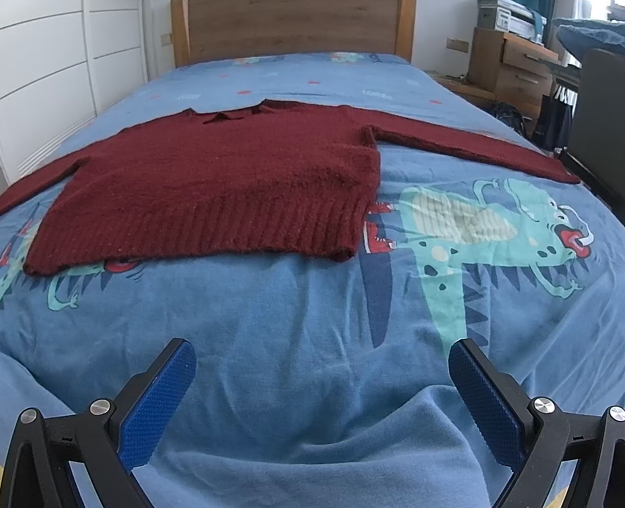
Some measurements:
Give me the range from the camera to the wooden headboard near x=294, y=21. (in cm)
149.0cm from the camera.
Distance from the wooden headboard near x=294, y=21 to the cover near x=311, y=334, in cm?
Roughly 197.2cm.
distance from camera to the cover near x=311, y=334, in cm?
Roughly 21.8cm.
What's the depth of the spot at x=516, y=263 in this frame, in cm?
26.3cm or so.
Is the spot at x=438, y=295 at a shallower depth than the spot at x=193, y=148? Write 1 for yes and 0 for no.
1
